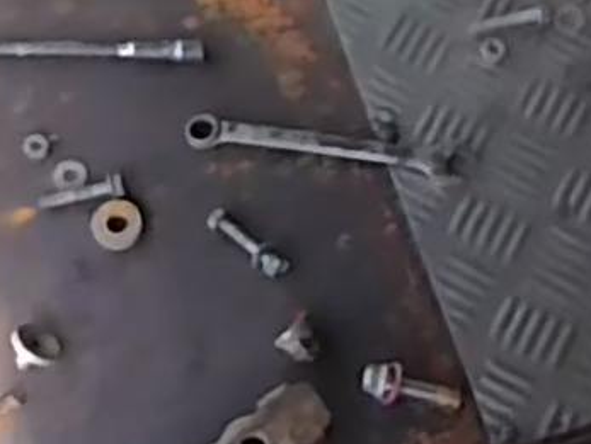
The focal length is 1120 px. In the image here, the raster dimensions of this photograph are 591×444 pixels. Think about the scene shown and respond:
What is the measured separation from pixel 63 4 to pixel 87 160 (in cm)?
11.0

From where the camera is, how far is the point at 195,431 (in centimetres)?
57.8

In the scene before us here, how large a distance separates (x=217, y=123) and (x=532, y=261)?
7.56 inches

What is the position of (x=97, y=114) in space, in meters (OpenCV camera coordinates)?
(-0.113, -0.062, 0.642)

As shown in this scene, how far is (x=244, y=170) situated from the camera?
2.081ft

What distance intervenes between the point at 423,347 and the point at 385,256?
0.055m

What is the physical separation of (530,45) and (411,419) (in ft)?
0.769

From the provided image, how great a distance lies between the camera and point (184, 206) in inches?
24.57

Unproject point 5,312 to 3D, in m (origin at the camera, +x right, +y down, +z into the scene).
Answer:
(-0.155, 0.048, 0.604)

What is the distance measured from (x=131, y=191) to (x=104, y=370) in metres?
0.102

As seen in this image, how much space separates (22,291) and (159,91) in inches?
5.43

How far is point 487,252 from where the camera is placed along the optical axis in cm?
61.2

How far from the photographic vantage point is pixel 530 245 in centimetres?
61.5

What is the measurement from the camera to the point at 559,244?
2.019ft

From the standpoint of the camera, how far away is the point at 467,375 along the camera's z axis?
0.590 m

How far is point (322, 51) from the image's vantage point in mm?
658

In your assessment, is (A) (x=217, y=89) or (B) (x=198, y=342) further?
(A) (x=217, y=89)

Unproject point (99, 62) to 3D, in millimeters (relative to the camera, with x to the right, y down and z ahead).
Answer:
(-114, -93, 653)

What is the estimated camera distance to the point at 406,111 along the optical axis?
25.31 inches
